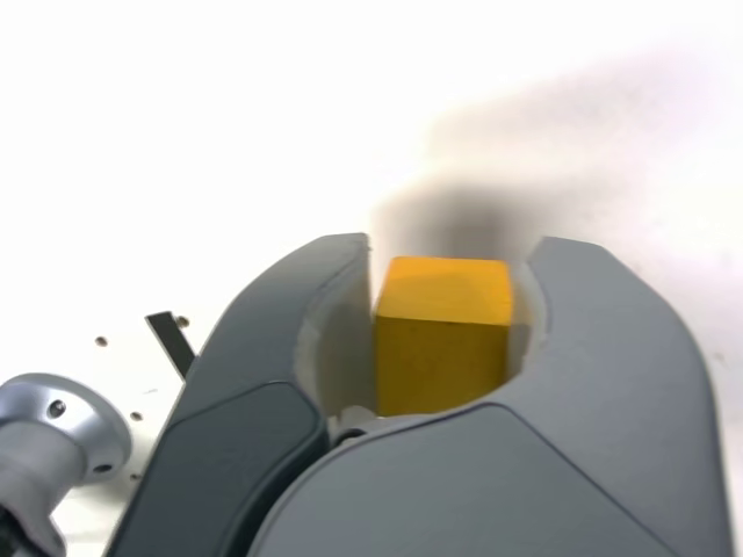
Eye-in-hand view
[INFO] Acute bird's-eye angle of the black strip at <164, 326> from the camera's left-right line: 72°
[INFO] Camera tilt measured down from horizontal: 63°
